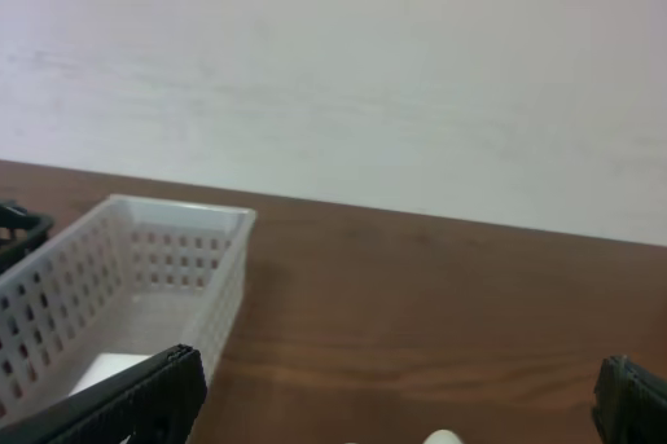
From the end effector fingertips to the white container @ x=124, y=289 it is 38 cm.
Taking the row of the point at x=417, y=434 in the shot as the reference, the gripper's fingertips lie above it.
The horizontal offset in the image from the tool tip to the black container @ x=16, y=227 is 29 cm left.
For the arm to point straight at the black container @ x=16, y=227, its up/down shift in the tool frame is 6 cm down.
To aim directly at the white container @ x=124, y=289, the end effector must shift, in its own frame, down.
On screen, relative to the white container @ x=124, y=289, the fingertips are lower.
